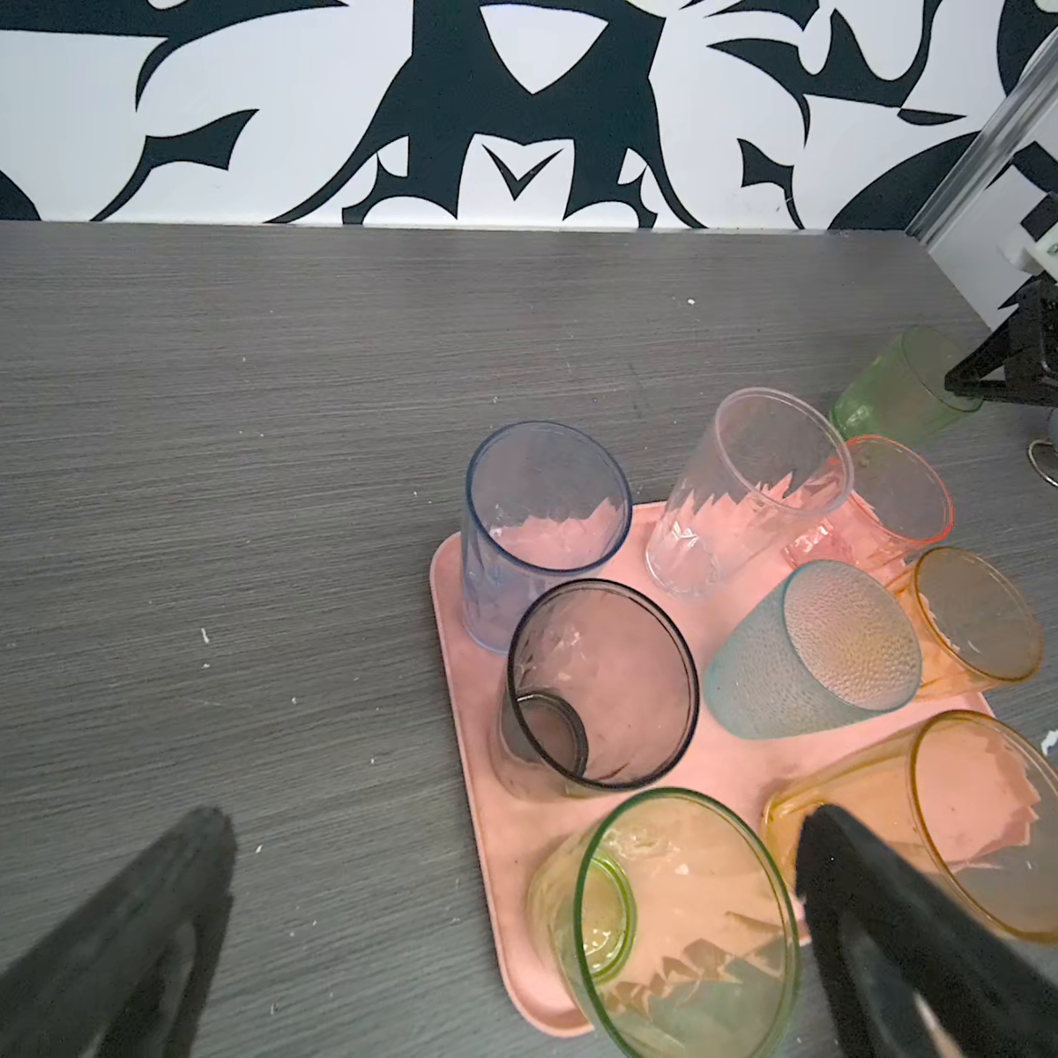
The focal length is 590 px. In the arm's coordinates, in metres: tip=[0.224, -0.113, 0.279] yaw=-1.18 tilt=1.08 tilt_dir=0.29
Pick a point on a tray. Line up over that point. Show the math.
Tray: at (733, 769)
Spot straight below the gripper: (414, 914)
Gap right in the image ≈ 0.198 m
Gap up in the image ≈ 0.073 m
Image right, in the arm's axes = (cos(yaw), sin(yaw)) = (cos(-1.18), sin(-1.18)) = (0.381, -0.925)
Image up, in the arm's axes = (-sin(yaw), cos(yaw)) = (0.925, 0.381)
Move = gap right × image right + gap up × image up = 0.198 × (0.381, -0.925) + 0.073 × (0.925, 0.381) = (0.143, -0.155) m
Goal = tip + move = (0.224, -0.113) + (0.143, -0.155) = (0.367, -0.268) m
Length of the move = √(0.143² + (-0.155)²) = 0.211 m
Lined up before the move (within 0.02 m)? 0.211 ≥ 0.02, so no
